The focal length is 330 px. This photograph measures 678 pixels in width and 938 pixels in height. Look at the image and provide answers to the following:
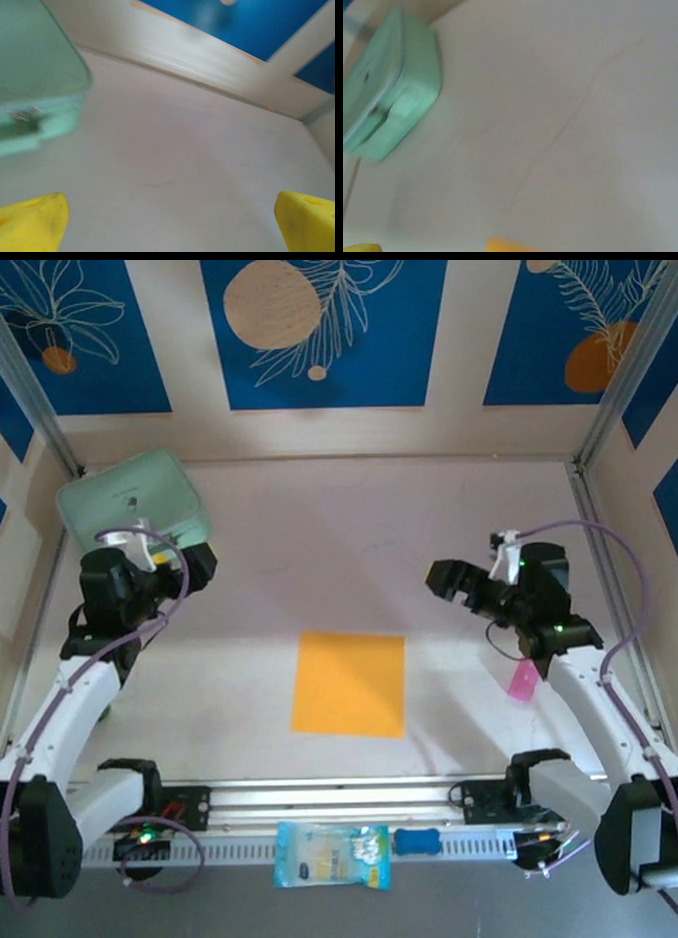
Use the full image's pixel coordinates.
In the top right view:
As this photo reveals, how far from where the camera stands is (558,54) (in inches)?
15.77

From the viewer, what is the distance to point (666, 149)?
0.858 feet

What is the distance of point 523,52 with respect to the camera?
457 millimetres

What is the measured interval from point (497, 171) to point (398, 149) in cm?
31.4

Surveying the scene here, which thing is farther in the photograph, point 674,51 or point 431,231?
point 431,231

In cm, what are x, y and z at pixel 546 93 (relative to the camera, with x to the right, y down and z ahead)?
(4.3, -3.8, 39.2)

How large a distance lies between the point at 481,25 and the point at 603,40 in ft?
0.907

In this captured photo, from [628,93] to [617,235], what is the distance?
0.428ft

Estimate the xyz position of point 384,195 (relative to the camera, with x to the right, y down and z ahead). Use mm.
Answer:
(-236, 131, 629)

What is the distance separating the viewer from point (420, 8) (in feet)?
2.504

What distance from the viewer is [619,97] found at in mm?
314

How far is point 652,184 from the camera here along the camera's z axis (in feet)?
0.854

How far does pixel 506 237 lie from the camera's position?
0.360 meters

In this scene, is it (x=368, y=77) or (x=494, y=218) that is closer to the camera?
(x=494, y=218)

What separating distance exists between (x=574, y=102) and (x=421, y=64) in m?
0.334

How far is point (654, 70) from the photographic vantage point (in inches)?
11.63

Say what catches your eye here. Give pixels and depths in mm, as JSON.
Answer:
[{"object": "case", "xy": [387, 84], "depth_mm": 548}]

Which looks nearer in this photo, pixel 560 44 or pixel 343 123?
pixel 560 44
